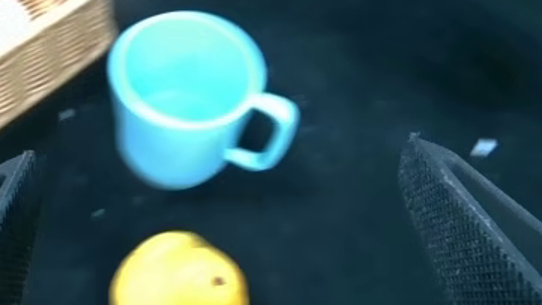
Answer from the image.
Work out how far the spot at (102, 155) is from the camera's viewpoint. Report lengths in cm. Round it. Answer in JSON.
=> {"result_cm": 33}
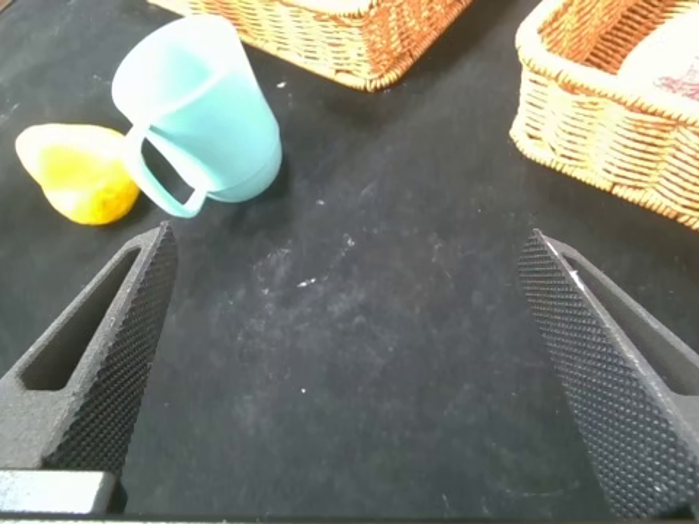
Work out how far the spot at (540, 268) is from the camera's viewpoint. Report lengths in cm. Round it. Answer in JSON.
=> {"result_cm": 12}
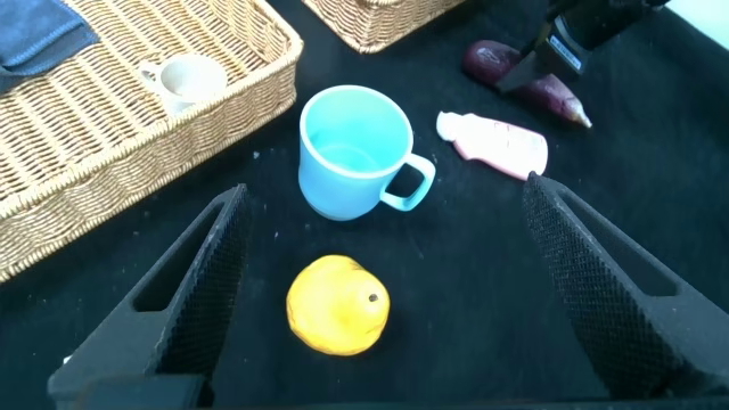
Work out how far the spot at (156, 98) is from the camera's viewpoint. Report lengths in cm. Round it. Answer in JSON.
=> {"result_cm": 33}
